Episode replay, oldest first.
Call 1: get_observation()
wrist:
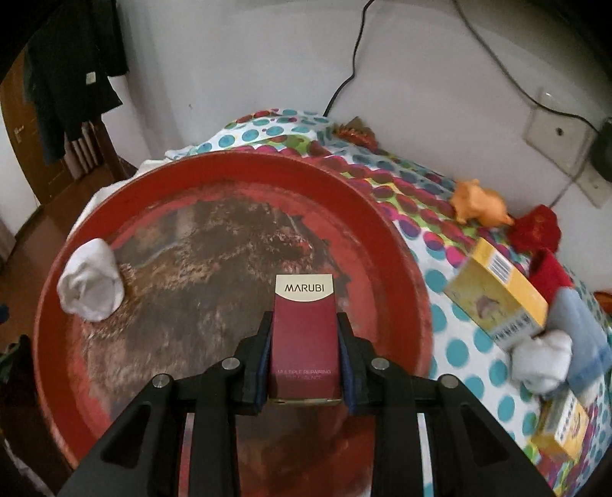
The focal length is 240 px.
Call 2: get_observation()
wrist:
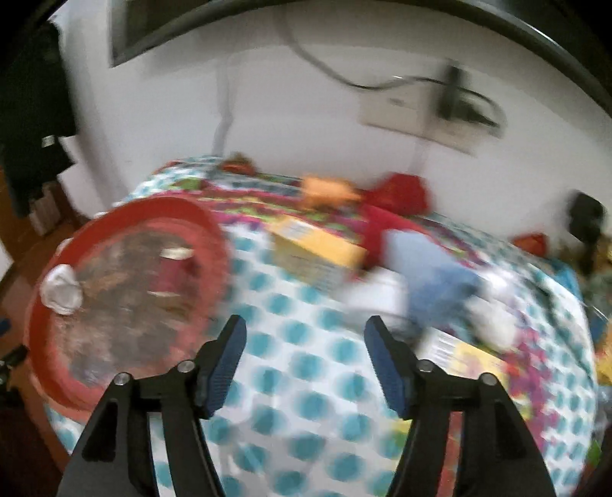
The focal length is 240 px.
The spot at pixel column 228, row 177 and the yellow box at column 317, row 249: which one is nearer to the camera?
The yellow box at column 317, row 249
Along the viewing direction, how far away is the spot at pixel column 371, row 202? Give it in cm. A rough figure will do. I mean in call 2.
30 cm
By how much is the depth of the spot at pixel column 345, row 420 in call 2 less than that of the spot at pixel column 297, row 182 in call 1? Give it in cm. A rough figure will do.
8 cm
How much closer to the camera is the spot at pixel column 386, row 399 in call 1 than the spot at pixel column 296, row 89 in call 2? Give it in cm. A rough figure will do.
24 cm
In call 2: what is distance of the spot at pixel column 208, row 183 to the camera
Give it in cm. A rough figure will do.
40 cm
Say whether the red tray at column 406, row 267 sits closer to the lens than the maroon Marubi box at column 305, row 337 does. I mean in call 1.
No
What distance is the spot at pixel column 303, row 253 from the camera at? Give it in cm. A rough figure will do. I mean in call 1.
20 cm
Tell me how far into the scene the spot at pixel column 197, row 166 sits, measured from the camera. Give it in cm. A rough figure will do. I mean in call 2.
40 cm
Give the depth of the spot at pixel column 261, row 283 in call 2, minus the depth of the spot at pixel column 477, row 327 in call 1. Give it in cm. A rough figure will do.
9 cm
